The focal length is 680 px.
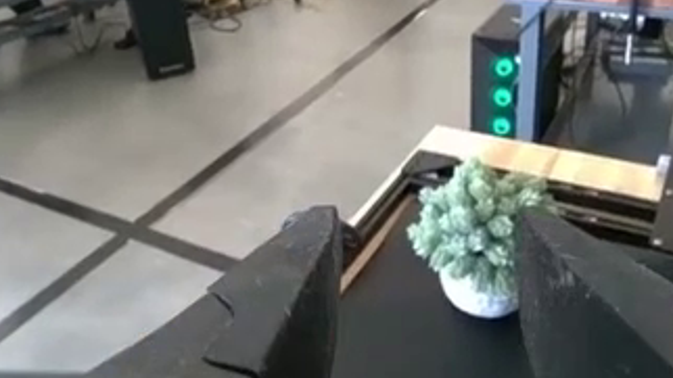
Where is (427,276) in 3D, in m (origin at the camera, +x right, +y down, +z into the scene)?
(0.102, 0.096, 0.760)

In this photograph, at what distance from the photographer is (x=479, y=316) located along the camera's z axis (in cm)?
70.0

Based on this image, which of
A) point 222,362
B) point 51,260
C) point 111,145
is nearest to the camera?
point 222,362

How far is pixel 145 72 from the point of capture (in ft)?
12.054

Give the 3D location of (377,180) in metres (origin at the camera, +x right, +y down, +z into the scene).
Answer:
(0.159, -0.036, 2.616)

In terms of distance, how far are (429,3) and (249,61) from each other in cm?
140.4

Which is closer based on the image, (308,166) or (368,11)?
(308,166)

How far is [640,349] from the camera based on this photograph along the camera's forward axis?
66mm

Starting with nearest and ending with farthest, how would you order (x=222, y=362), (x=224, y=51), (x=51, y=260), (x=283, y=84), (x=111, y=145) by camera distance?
1. (x=222, y=362)
2. (x=51, y=260)
3. (x=111, y=145)
4. (x=283, y=84)
5. (x=224, y=51)

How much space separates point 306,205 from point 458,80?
1258mm

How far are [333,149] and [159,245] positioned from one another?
834mm

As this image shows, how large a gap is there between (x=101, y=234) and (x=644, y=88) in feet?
7.242

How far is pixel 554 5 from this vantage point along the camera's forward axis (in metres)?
1.738

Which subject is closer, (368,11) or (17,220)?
(17,220)

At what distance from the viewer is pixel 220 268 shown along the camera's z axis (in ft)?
7.306

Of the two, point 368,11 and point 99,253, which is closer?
point 99,253

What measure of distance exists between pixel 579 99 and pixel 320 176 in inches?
42.21

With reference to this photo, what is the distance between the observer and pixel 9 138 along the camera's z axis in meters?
3.122

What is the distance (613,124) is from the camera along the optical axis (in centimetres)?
252.6

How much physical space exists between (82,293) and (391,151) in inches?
50.60

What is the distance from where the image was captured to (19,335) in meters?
2.046

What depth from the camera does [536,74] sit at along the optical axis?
186.2cm

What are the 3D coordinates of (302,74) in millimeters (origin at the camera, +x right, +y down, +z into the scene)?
(-178, -605, 3524)
